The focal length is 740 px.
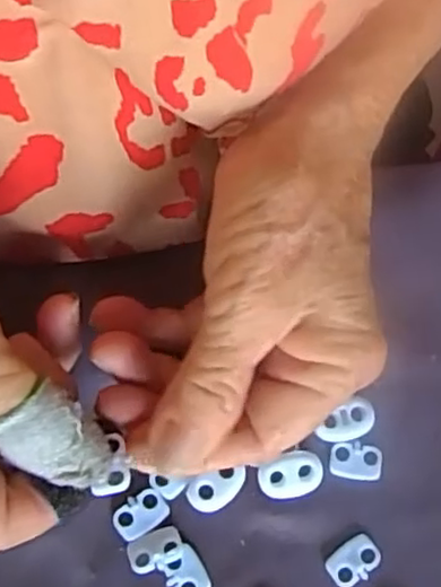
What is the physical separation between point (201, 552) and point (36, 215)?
128 mm

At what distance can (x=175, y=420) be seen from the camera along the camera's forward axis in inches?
8.35

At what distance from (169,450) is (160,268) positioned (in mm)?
86

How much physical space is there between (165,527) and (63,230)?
108mm

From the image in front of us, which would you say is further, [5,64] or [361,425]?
[361,425]

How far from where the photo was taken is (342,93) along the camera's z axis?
22.0cm

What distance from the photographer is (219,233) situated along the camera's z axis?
219mm

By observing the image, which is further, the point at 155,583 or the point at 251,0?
the point at 155,583

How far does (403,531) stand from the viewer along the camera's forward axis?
251 millimetres

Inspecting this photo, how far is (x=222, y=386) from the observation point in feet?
0.690

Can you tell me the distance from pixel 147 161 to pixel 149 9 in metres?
0.062

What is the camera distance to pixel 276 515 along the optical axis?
252mm

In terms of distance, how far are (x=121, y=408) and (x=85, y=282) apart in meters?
0.062

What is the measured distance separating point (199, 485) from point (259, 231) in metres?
0.096

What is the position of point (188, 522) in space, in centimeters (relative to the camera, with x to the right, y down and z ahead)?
(-1.1, 7.9, 25.1)

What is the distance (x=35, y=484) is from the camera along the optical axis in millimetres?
212

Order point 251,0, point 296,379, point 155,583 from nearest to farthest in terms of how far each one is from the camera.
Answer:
point 251,0 → point 296,379 → point 155,583

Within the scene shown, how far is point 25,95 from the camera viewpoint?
23.2 centimetres

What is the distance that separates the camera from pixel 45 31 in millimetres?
216

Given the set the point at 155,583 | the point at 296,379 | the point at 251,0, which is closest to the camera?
the point at 251,0

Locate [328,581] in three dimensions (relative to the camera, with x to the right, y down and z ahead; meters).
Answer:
(0.037, 0.099, 0.246)

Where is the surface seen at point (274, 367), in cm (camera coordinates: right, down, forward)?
(1.6, 2.3, 22.4)

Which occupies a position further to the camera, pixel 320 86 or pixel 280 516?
pixel 280 516
